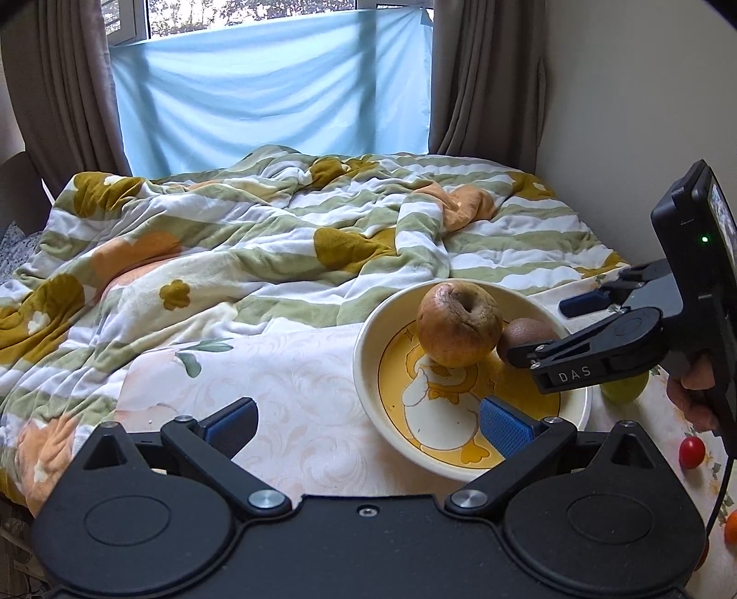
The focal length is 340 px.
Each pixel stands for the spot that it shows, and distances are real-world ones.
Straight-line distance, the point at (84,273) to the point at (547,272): 1.007 m.
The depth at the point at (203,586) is 0.037 m.
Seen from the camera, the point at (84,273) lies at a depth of 0.589 m.
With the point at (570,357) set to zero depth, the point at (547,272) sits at 0.435 m.
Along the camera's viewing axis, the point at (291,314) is 0.574 m out.
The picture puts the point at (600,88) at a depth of 0.688 m.
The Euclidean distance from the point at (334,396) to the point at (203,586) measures 0.232 m.
